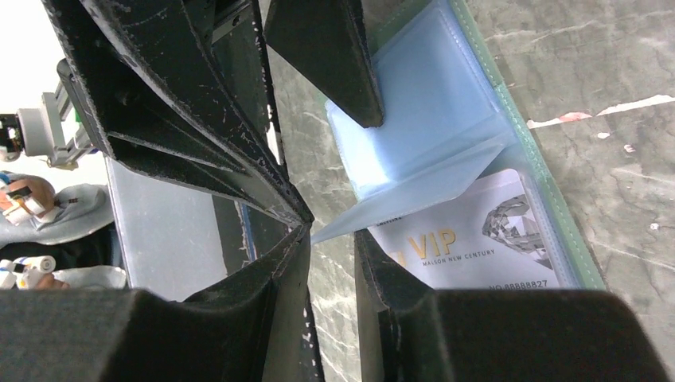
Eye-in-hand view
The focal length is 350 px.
Estimate the distance from the camera to the card holder seen at (x=450, y=137).
=> about 0.163 meters
Measured only along the gripper's pointing direction, how far away from the fingertips is the silver VIP card?
=> about 0.007 meters
Gripper pointing at the silver VIP card with under 0.03 meters of offset from its axis? Yes or no?
=> no
Left of the end effector or right of it, where's the card holder seen at (x=450, y=137)?
=> right
